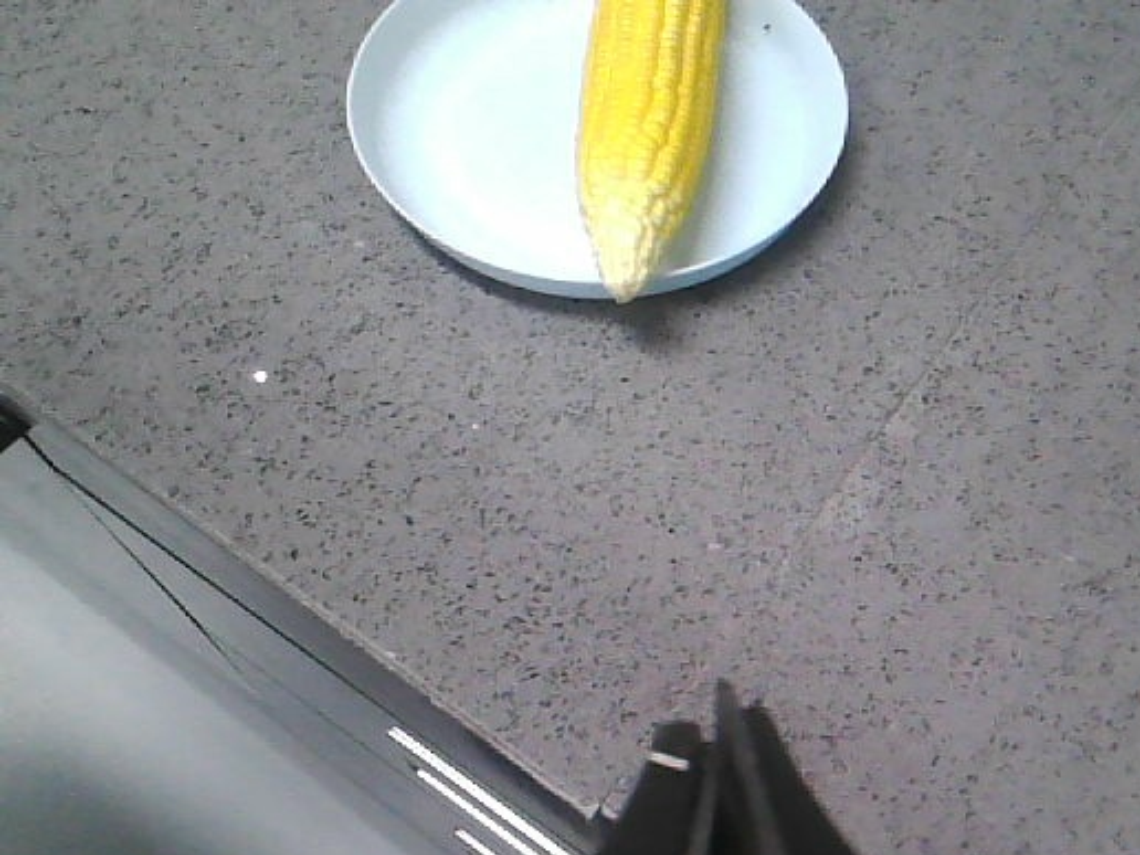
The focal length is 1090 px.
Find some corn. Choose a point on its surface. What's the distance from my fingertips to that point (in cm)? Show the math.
Where the fingertips would meet: at (727, 803), depth ≈ 11.7 cm
Corn: at (655, 49), depth ≈ 37.1 cm
Forward = object depth − fingertip depth = 37.1 − 11.7 = 25.4 cm
Right of the fingertips ≈ -1.8 cm
Down from the fingertips ≈ -18.6 cm
Straight-line distance = √(forward² + right² + down²) = √(25.4² + (-1.8)² + (-18.6)²) = 31.5 cm
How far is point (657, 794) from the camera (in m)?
0.095
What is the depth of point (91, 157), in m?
0.400
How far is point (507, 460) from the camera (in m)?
0.349
